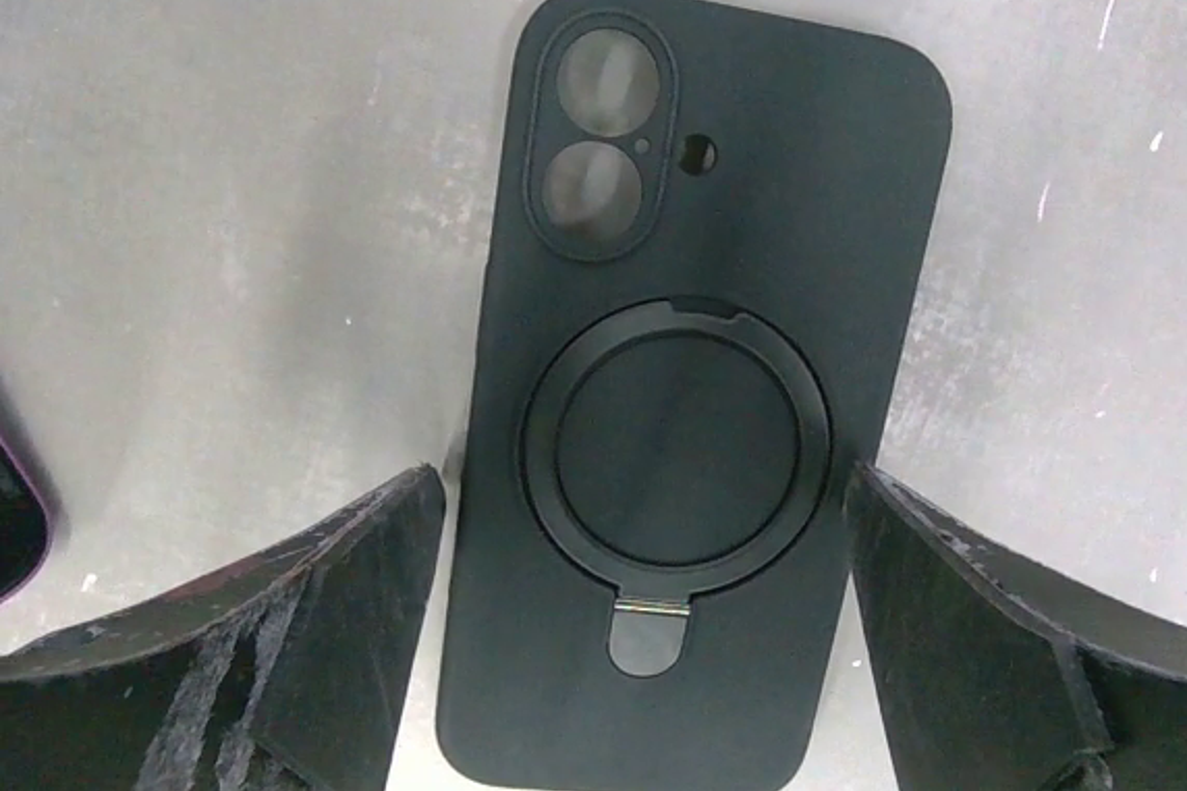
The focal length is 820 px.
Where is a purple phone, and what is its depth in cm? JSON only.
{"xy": [25, 524], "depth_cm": 14.7}
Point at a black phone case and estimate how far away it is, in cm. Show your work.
Pixel: (685, 376)
Opposite edges: (476, 373), (881, 431)
Apparent size = √((881 - 476)² + (431 - 373)²) = 409 px
True size ≈ 7.3 cm
Depth = focal length × true size / apparent size = 820 × 7.3 / 409 = 14.6 cm
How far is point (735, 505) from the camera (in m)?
0.15
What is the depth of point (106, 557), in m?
0.15
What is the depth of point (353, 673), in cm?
10.4
